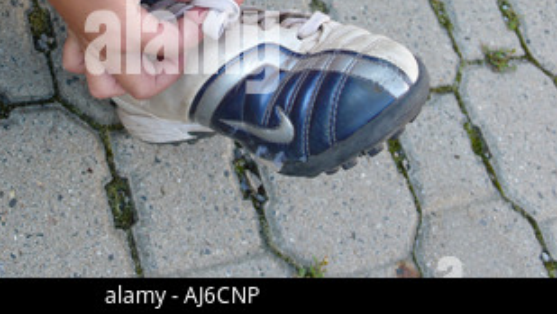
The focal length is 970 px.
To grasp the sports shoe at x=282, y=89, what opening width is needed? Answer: 108 mm wide.
